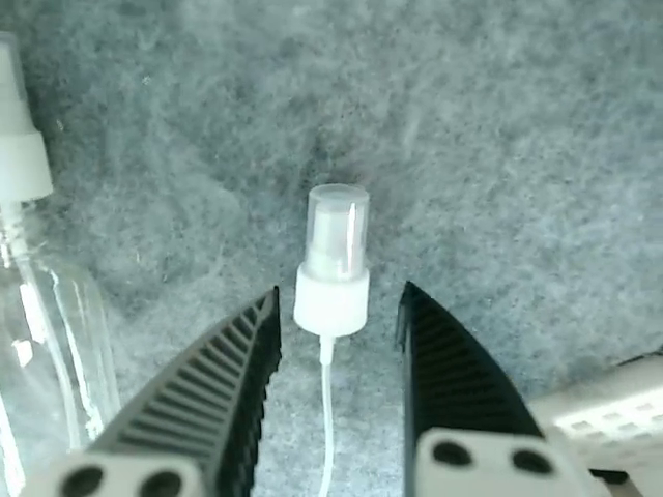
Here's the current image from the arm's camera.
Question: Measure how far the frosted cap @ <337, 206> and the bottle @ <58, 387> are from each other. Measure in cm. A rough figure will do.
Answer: That's roughly 13 centimetres.

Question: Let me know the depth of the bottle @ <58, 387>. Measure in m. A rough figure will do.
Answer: I'd say 0.17 metres.

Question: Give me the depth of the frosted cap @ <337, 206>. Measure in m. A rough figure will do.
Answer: Depth: 0.13 metres.

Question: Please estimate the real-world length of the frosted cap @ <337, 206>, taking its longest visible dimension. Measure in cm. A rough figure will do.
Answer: It's about 3 centimetres long.

